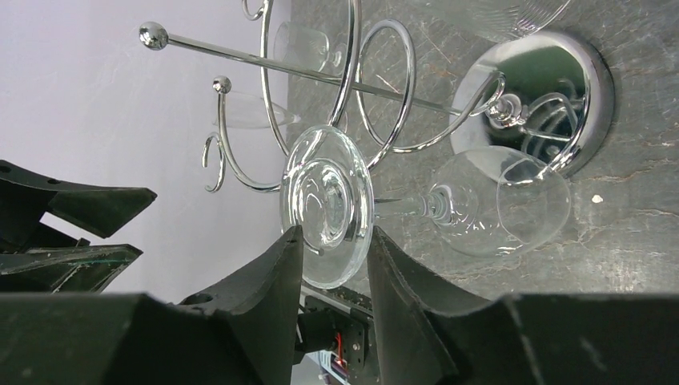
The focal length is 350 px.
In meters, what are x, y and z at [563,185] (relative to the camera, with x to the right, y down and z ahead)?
(0.189, -0.007, 0.287)

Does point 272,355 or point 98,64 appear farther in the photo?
point 98,64

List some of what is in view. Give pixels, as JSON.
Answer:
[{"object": "clear wine glass", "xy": [512, 200]}]

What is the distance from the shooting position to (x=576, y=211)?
0.916 ft

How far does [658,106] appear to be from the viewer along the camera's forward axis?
238mm

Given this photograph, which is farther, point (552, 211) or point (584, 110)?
point (552, 211)

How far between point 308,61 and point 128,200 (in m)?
0.37

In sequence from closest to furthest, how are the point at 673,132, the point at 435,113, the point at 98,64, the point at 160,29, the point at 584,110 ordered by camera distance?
the point at 160,29
the point at 673,132
the point at 584,110
the point at 435,113
the point at 98,64

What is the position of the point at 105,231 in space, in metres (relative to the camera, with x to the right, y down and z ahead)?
(-0.211, 0.034, 0.312)

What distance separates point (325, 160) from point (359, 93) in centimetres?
42.6

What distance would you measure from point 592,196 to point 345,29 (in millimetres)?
476

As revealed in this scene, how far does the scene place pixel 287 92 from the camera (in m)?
0.82

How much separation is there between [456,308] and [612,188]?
26.9cm

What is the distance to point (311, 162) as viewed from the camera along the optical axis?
160mm

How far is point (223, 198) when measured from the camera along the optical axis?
80.6 cm

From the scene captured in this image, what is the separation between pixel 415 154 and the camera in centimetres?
44.2

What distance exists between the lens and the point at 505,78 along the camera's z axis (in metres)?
0.33

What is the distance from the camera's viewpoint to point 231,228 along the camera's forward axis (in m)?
0.81
